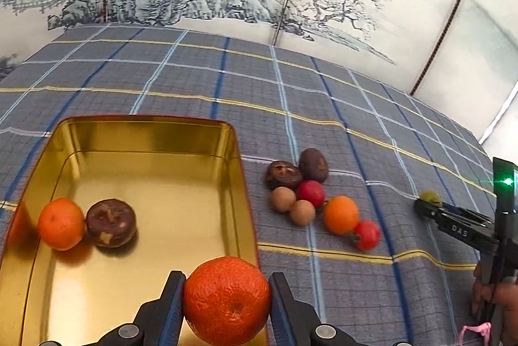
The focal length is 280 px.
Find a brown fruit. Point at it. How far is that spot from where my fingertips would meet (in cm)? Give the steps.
Where the fingertips would meet: pixel (225, 279), depth ≈ 13.1 cm
Brown fruit: pixel (282, 174), depth ≈ 27.1 cm
Forward = object depth - fingertip depth = 27.1 - 13.1 = 14.0 cm
Right of the fingertips ≈ 5.7 cm
Down from the fingertips ≈ -6.8 cm
Straight-line distance = √(forward² + right² + down²) = √(14.0² + 5.7² + (-6.8)²) = 16.6 cm
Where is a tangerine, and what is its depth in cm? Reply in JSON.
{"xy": [225, 293], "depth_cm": 10.0}
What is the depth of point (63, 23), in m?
0.57
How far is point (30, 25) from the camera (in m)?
0.54
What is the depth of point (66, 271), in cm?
19.0
